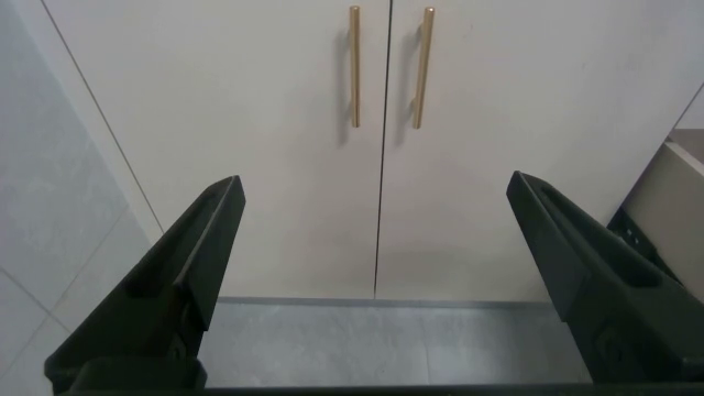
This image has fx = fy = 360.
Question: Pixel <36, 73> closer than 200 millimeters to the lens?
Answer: No.

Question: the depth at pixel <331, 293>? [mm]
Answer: Somewhere near 741 millimeters.

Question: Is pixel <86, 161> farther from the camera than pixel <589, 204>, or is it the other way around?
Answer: Pixel <589, 204>, it's more distant.

